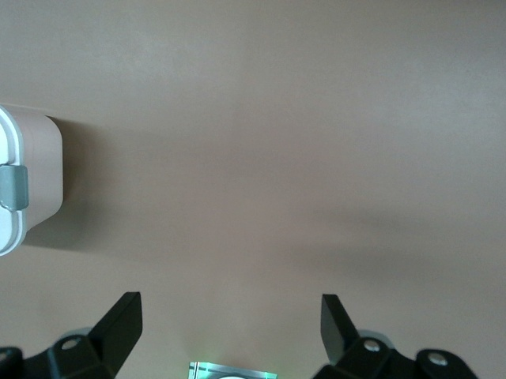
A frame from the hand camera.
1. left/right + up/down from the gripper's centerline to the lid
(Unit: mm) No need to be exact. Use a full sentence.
Aiming the tool tip at the lid without moving forward requires 318 millimeters left and 56 millimeters up.
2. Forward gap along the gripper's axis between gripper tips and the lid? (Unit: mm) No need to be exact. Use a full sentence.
Moving straight along its axis, the tool tip reaches the level of the lid after 262 millimeters.
